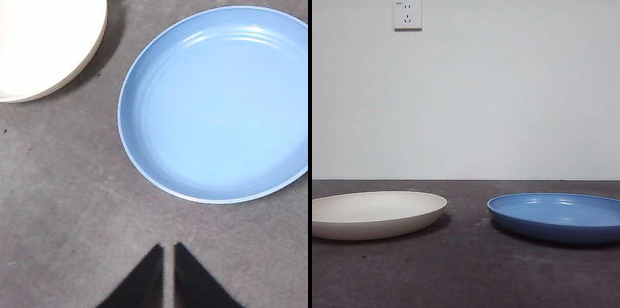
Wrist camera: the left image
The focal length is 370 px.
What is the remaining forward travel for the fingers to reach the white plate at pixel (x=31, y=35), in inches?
around 14.6 in
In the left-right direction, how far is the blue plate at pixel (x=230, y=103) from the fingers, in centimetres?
right 5.9 cm
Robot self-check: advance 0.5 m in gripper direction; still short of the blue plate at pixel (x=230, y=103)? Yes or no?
no
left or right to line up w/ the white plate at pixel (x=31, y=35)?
left
